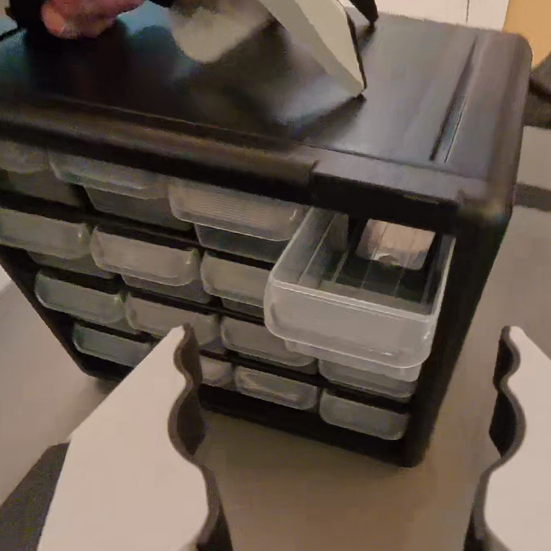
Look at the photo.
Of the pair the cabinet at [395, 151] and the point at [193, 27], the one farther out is the point at [193, 27].
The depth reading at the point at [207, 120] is 19.6 cm.
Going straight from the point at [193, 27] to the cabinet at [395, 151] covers 9.7 cm.
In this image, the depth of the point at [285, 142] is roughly 18.1 cm.
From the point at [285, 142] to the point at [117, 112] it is 6.8 cm.
